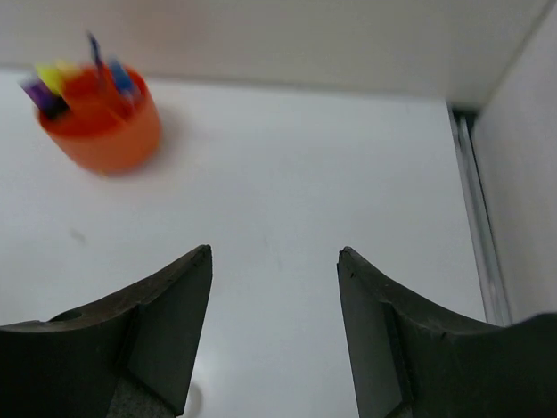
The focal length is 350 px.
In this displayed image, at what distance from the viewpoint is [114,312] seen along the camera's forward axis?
0.260ft

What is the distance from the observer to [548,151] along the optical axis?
0.435 m

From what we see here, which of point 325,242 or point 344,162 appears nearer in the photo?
point 325,242

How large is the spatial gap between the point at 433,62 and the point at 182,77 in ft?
1.374

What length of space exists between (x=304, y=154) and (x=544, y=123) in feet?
1.096

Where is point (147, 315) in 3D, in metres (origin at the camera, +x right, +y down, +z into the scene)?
(-0.031, 0.025, 0.083)

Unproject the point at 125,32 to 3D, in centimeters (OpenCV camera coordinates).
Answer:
(-23.9, -27.6, 54.7)

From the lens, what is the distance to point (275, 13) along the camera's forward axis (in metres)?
0.493

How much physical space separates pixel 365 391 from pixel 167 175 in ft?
1.676

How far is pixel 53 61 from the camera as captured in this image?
61.1cm

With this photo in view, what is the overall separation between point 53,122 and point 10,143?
16.5 cm

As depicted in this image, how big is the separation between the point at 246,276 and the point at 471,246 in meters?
0.324

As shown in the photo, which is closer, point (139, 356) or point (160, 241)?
point (139, 356)

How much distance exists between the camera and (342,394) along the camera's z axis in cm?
40.0

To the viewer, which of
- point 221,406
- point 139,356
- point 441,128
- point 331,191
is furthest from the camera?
point 441,128

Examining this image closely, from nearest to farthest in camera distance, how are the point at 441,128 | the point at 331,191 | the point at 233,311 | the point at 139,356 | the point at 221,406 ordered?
1. the point at 139,356
2. the point at 221,406
3. the point at 233,311
4. the point at 331,191
5. the point at 441,128

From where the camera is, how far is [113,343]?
2.67 inches

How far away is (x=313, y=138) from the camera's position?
592 millimetres

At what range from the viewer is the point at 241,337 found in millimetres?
433

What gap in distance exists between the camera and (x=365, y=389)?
9.5 centimetres

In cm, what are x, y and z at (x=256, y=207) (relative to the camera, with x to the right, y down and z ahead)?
(-3.3, -0.3, 52.5)

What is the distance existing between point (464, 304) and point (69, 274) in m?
0.526

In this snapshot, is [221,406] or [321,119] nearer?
[221,406]
